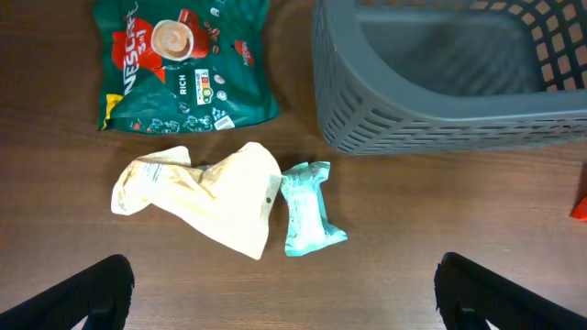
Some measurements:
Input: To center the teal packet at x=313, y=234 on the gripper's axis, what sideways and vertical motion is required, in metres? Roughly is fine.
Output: Right by 0.02 m, then down by 0.17 m
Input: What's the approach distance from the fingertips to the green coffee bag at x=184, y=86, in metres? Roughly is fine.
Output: 0.30 m
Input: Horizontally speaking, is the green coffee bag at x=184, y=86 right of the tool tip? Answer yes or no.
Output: No
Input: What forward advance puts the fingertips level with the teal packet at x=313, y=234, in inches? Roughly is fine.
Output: 9 in
